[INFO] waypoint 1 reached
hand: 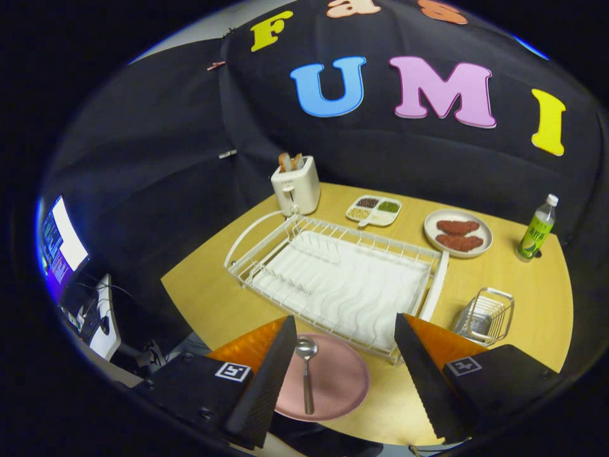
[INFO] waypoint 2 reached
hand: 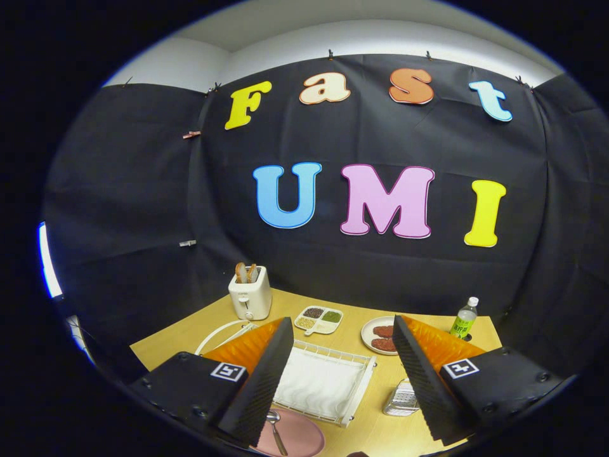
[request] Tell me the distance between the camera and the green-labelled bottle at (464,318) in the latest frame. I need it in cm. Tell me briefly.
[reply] It's roughly 38.0 cm from the lens.
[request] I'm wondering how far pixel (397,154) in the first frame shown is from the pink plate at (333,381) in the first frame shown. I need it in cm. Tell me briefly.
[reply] Roughly 76.7 cm in a straight line.
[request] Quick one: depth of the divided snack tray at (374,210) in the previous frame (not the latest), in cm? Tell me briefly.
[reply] Close to 59.8 cm.
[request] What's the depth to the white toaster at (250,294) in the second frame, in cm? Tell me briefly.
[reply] It's about 62.8 cm away.
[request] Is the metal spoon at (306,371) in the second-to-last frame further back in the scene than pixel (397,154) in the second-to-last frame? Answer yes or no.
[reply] no
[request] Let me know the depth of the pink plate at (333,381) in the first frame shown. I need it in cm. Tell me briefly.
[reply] About 22.8 cm.
